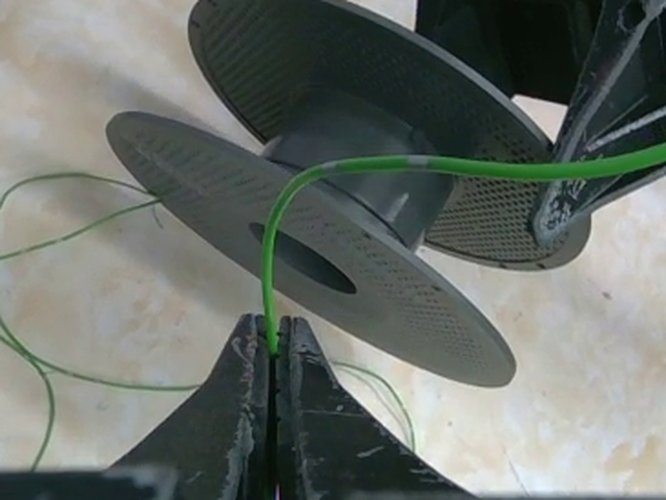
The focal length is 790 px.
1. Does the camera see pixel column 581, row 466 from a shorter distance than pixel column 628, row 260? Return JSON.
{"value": true}
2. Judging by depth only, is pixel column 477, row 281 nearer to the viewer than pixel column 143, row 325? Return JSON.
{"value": false}
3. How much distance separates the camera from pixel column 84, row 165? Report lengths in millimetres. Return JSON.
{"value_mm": 417}
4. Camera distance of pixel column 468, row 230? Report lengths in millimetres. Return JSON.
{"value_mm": 318}
